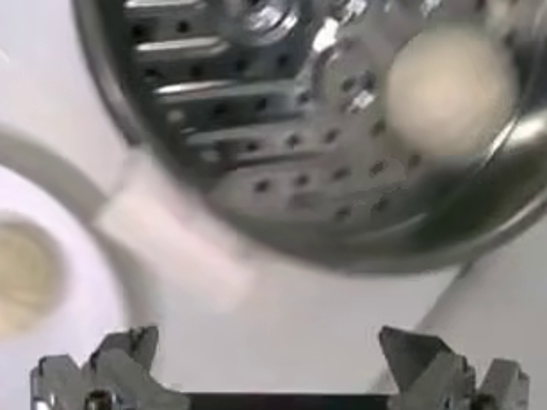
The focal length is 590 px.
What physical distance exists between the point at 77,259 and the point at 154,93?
17.6cm

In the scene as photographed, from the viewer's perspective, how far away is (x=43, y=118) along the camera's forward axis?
427 millimetres

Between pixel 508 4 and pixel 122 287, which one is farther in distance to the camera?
pixel 122 287

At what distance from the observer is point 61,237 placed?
1.394ft

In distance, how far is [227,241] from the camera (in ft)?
0.93

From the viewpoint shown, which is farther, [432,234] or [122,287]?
[122,287]

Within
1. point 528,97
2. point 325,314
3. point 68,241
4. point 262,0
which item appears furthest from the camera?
point 325,314

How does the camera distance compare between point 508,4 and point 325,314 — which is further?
point 325,314

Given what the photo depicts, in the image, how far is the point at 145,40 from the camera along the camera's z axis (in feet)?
1.01

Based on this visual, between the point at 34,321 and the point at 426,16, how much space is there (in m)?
0.35

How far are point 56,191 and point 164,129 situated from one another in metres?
0.16

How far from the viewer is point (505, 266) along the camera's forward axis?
22.32 inches

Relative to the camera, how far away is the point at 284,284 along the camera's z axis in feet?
1.65

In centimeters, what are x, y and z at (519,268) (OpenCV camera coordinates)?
(23.5, 6.0, 57.1)

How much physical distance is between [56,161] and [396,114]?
252 millimetres

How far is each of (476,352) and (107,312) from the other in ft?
1.14

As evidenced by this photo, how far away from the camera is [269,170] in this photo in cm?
34.0

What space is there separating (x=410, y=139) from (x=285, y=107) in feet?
0.26

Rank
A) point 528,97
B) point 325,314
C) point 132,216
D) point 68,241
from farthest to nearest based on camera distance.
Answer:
point 325,314
point 68,241
point 528,97
point 132,216

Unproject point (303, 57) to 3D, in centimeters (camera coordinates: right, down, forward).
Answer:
(1.7, -8.5, 33.7)

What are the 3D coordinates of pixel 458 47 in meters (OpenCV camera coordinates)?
(0.106, -0.090, 0.339)

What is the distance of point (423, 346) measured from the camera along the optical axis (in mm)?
202

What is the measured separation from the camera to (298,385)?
0.52m
